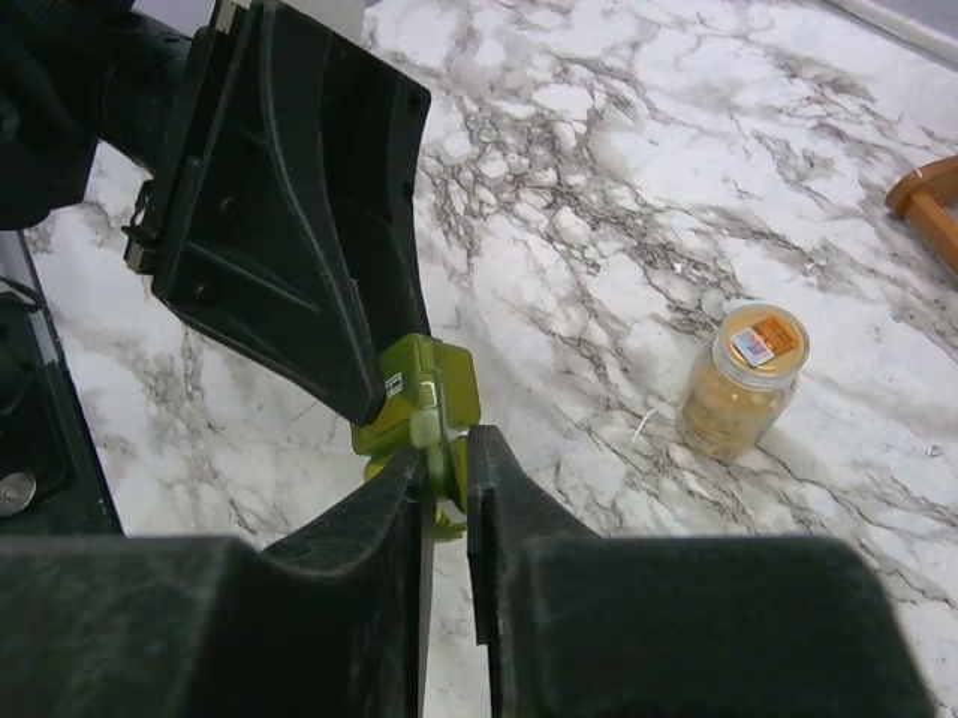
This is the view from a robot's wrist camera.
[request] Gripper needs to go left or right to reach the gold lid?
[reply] right
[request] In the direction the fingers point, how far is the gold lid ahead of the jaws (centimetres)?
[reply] 8.8
